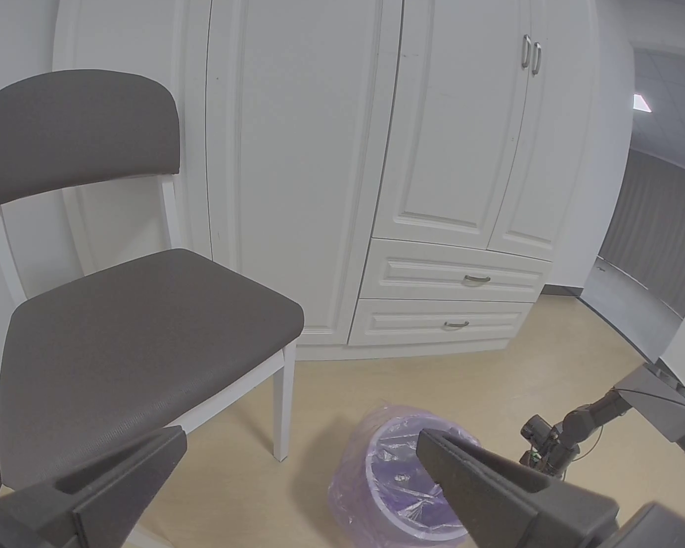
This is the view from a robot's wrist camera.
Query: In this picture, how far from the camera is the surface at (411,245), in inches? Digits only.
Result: 27.8
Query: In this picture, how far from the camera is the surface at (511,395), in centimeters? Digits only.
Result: 82.3
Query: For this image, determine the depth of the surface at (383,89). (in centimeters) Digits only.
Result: 51.6
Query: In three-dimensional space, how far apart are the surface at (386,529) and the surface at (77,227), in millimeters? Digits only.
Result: 909
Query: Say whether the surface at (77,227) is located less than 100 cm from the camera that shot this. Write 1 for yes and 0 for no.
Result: 1
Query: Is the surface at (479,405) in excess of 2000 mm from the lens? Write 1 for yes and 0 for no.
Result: 0
